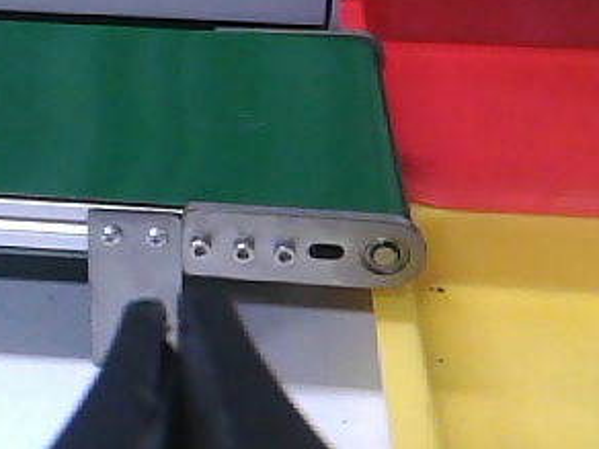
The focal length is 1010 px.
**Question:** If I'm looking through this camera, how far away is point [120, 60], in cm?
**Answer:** 43.6 centimetres

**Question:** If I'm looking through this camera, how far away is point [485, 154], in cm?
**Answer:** 51.8 centimetres

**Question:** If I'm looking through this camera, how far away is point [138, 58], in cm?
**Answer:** 43.9 centimetres

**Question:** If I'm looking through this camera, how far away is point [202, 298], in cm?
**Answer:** 11.5 centimetres

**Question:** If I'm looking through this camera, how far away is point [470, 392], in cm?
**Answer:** 37.9 centimetres

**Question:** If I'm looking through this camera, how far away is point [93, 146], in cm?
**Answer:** 37.2 centimetres

